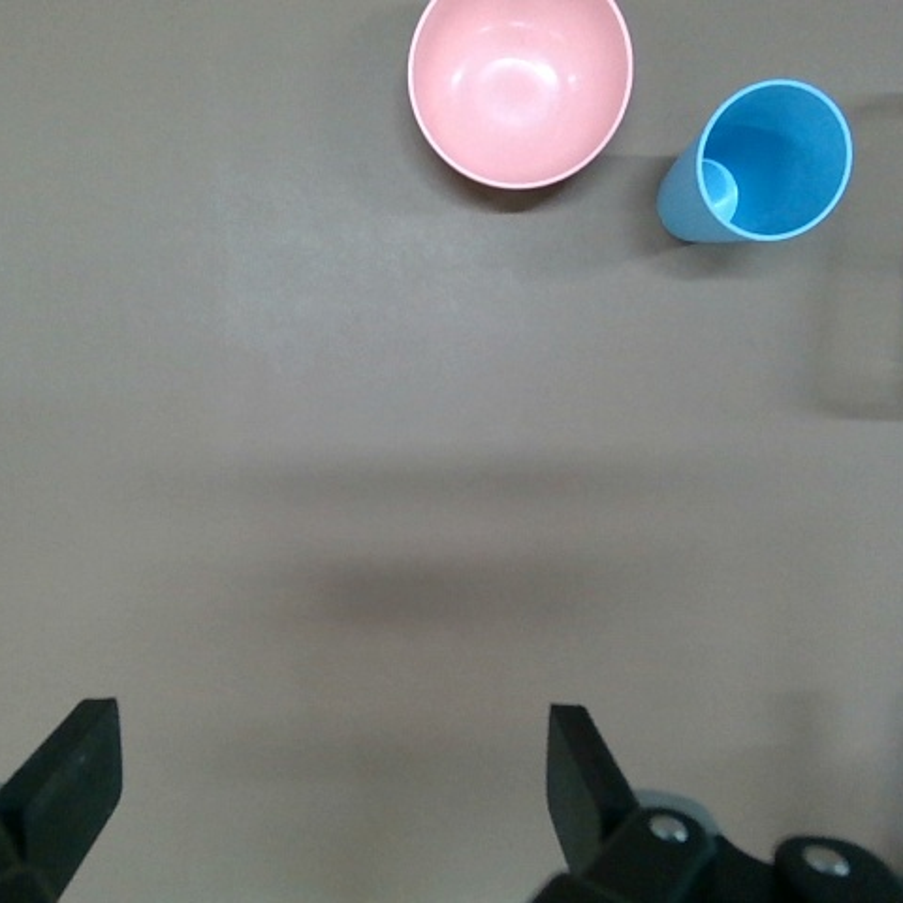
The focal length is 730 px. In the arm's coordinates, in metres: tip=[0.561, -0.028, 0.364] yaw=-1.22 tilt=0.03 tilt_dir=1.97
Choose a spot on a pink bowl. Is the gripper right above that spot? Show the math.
Pink bowl: at (520, 83)
Where the gripper would land: (385, 477)
Error right in the picture ≈ 0.092 m
Error up in the picture ≈ 0.262 m
Picture right, in the arm's axes = (cos(yaw), sin(yaw)) = (cos(-1.22), sin(-1.22)) = (0.344, -0.939)
Picture up, in the arm's axes = (-sin(yaw), cos(yaw)) = (0.939, 0.344)
Move = error right * picture right + error up * picture up = 0.092 * (0.344, -0.939) + 0.262 * (0.939, 0.344) = (0.278, 0.004) m
Goal = tip + move = (0.561, -0.028) + (0.278, 0.004) = (0.839, -0.024) m
Length of the move = sqrt(0.278^2 + 0.004^2) = 0.278 m
Lined up (within 0.02 m)? 0.278 >= 0.02, so no
